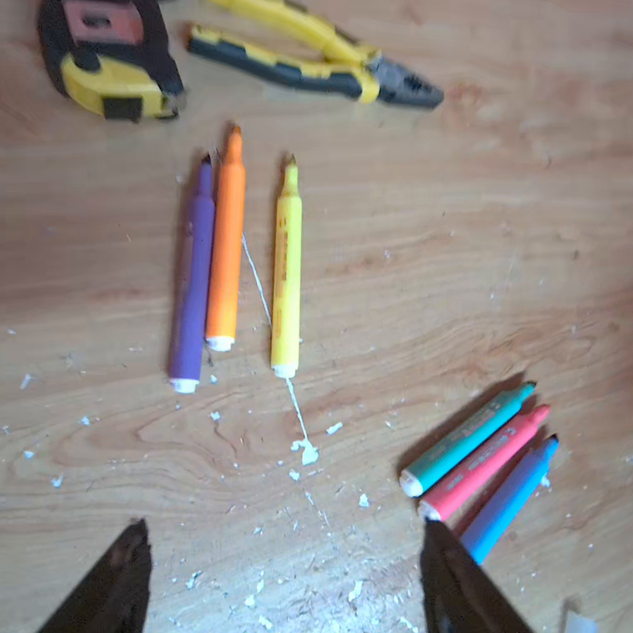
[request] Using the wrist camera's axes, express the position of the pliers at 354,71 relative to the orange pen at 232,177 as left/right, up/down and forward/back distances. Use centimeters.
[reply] 7.5 cm to the right, 7.3 cm up, 3.4 cm forward.
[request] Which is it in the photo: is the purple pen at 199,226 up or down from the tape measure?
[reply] Down.
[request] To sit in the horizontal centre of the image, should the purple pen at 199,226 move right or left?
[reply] Right.
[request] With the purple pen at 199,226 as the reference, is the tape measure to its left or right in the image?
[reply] Left.
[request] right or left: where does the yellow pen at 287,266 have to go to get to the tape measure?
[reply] Left.
